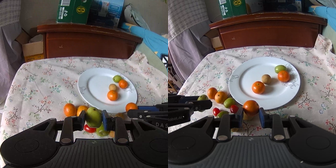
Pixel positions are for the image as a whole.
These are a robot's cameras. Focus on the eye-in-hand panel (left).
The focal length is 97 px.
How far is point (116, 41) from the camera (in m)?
0.406
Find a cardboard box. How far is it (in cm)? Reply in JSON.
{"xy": [32, 50], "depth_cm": 40.8}
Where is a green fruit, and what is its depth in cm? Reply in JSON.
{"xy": [94, 117], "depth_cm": 13.9}
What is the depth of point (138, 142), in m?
0.055
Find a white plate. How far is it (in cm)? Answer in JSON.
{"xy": [94, 84], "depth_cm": 32.4}
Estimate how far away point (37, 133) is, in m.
0.062
